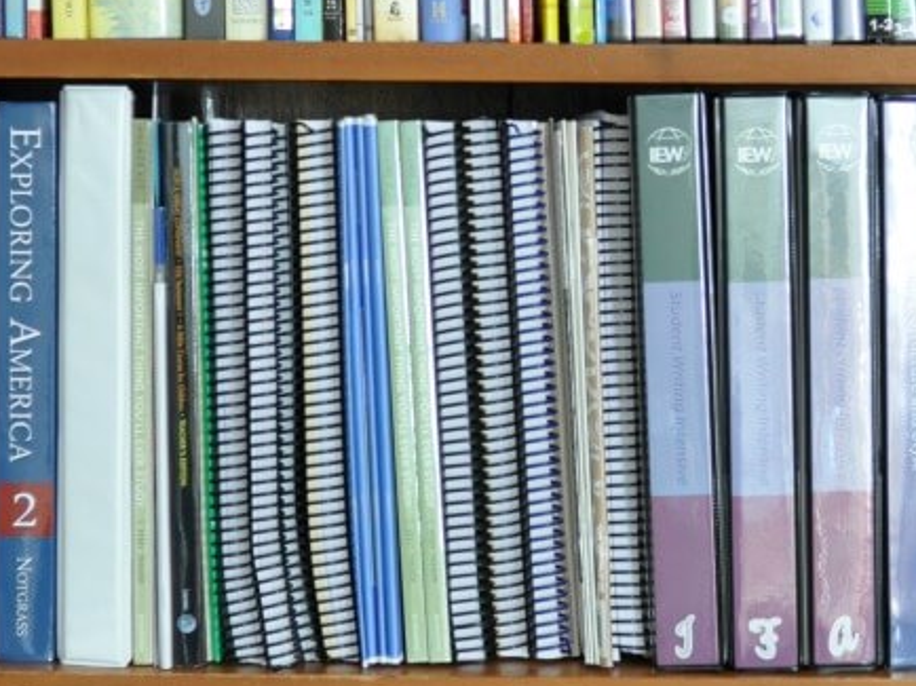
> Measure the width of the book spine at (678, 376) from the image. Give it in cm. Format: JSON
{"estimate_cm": 4}
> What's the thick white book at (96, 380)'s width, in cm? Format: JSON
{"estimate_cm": 3}
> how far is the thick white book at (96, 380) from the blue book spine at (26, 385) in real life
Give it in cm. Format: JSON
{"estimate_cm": 4}
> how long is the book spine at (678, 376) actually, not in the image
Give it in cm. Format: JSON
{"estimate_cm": 29}
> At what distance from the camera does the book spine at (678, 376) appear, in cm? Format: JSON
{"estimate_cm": 146}
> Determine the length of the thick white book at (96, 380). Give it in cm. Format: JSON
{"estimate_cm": 29}
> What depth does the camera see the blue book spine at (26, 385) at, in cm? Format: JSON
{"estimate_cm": 145}
